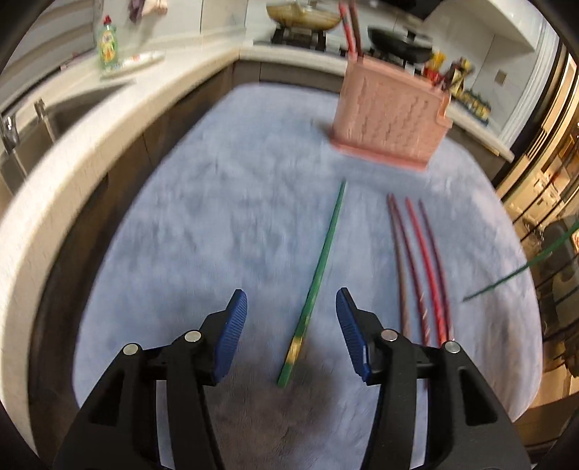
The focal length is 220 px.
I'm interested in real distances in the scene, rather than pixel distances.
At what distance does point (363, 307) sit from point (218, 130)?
0.317 meters

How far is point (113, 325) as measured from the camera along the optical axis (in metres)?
0.136

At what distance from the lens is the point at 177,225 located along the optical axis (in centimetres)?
20.4

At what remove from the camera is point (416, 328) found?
177mm

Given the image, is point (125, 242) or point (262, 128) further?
point (262, 128)

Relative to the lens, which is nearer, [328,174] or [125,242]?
[125,242]

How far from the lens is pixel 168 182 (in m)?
0.234

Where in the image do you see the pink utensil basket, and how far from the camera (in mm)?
[389, 119], 263 mm

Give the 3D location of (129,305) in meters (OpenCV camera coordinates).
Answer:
(-0.141, 0.062, 0.151)

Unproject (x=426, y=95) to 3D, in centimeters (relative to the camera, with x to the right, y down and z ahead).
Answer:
(18.8, -19.1, 21.9)

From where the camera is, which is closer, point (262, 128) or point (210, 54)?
point (262, 128)

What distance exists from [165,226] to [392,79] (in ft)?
1.051

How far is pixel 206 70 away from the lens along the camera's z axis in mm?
371

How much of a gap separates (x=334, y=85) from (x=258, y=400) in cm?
80.8

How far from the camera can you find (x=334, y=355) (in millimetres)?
158

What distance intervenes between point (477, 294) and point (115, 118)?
52.4 centimetres

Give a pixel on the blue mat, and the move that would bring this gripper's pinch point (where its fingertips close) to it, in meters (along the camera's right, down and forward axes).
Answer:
[203,224], offset (-0.086, -0.044, 0.078)

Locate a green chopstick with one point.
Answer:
[316,286]

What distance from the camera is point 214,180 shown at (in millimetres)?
245

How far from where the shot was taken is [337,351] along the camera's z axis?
16.0 cm
